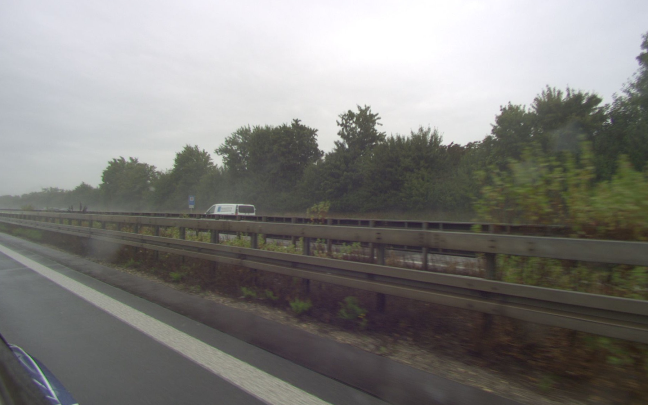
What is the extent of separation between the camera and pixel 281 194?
145 ft

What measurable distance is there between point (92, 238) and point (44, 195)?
889 cm

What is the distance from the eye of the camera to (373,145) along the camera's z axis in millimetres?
39844

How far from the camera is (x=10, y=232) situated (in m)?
21.0

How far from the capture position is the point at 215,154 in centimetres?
4902

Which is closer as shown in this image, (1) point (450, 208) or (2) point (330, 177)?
(1) point (450, 208)

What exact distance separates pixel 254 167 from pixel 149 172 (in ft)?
124

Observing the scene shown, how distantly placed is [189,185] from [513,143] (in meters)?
47.9

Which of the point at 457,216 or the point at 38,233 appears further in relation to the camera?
the point at 457,216

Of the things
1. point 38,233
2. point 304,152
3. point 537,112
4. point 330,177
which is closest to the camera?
point 38,233

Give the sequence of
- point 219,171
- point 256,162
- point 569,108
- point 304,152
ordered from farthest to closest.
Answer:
point 219,171 > point 256,162 > point 304,152 > point 569,108

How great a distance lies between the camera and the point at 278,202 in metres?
42.9

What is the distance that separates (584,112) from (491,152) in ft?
20.7

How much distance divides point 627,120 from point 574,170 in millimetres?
4453

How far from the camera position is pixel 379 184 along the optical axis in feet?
109

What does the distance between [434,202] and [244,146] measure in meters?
28.7

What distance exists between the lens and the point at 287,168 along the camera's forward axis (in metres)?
43.0

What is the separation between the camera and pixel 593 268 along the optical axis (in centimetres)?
308

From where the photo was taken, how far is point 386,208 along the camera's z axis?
32.9 m

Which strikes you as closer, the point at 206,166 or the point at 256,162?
the point at 256,162

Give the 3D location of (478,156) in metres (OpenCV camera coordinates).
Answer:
(13.09, -3.82, 30.26)

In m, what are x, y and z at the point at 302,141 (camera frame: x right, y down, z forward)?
(-2.63, -7.16, 43.14)

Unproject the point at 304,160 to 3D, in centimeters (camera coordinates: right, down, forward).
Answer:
(-233, -503, 4435)
